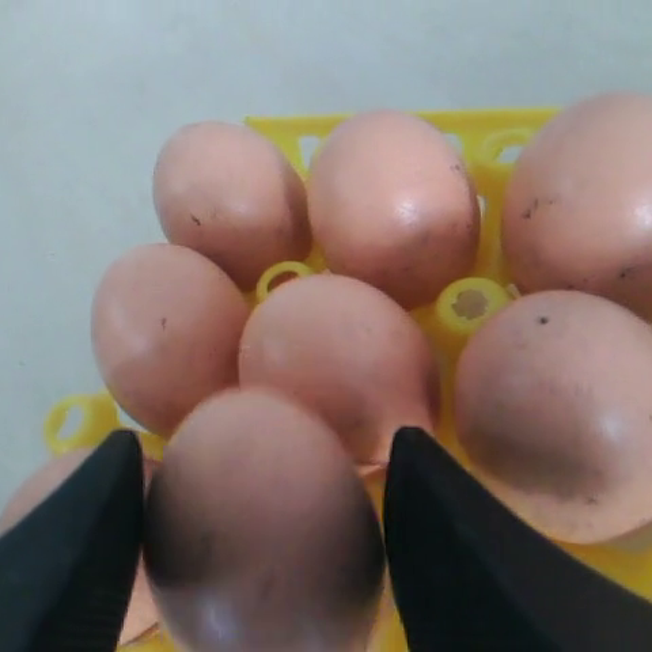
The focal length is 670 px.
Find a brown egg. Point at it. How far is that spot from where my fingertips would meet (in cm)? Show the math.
Where the fingertips would meet: pixel (266, 476), depth: about 12.0 cm
Brown egg: pixel (265, 523), depth: about 10.0 cm
Forward = object depth - fingertip depth = 10.0 - 12.0 = -2.0 cm
Right of the fingertips: about 0.0 cm
Down from the fingertips: about 0.2 cm
Straight-line distance = sqrt(forward^2 + right^2 + down^2) = sqrt((-2.0)^2 + 0.0^2 + 0.2^2) = 2.0 cm
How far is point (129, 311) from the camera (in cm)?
16.2
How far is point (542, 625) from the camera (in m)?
0.065
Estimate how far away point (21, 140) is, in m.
0.357
